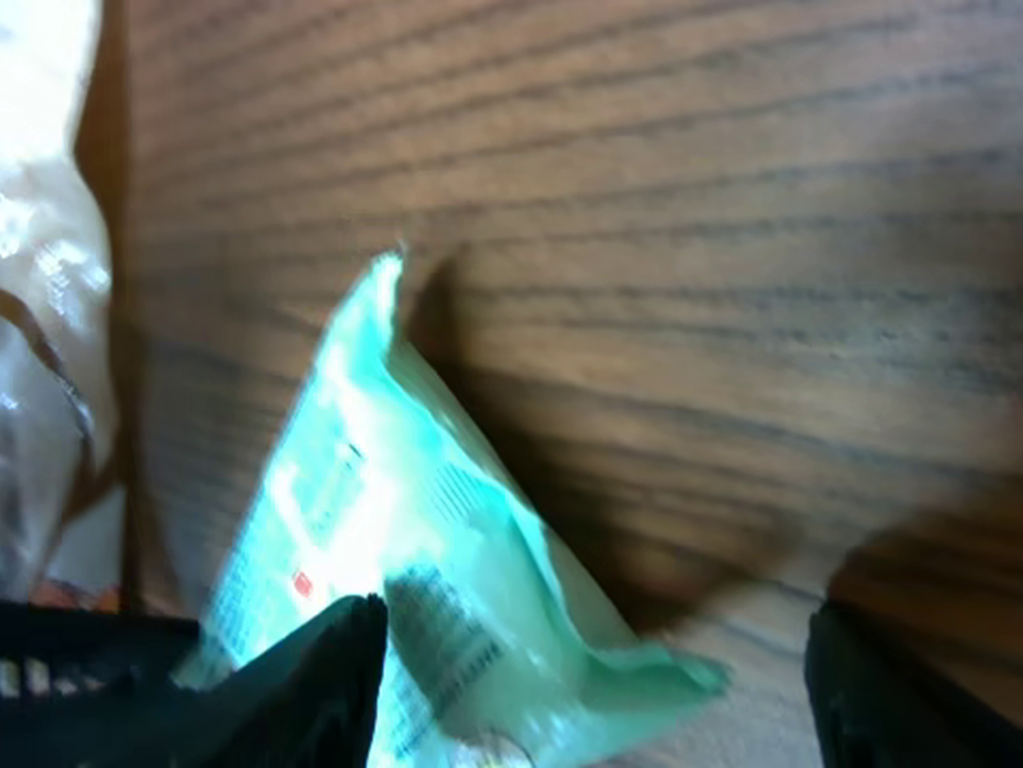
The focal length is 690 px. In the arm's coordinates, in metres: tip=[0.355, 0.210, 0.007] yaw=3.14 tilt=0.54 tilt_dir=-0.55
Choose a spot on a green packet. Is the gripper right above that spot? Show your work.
Green packet: at (391, 513)
Where the gripper would land: (599, 635)
Error right in the image ~ -0.031 m
Error up in the image ~ 0.014 m
Image right, in the arm's axes = (cos(yaw), sin(yaw)) = (cos(3.14), sin(3.14)) = (-1.000, 0.002)
Image up, in the arm's axes = (-sin(yaw), cos(yaw)) = (-0.002, -1.000)
Move = error right * image right + error up * image up = -0.031 * (-1.000, 0.002) + 0.014 * (-0.002, -1.000) = (0.031, -0.014) m
New position = tip + move = (0.355, 0.210) + (0.031, -0.014) = (0.386, 0.196) m
Distance to move = sqrt(0.031**2 + (-0.014)**2) = 0.034 m
Lined up (within 0.02 m)? 0.034 >= 0.02, so no
